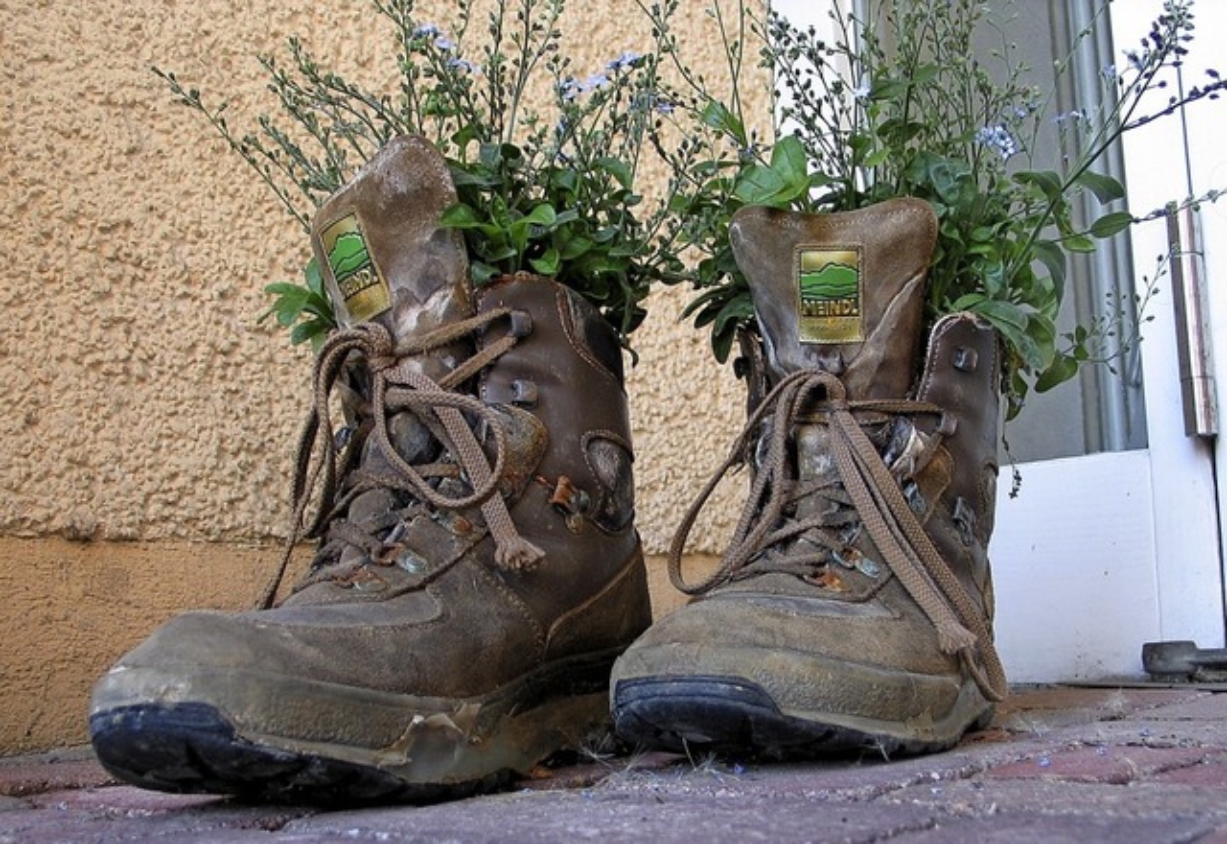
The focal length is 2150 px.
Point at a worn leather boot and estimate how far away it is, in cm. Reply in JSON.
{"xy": [413, 541], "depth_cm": 79.5}
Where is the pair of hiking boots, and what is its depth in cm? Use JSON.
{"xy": [551, 545], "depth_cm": 83.3}
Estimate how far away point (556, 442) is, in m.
0.844
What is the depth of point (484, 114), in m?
0.949
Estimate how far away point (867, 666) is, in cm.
77.9
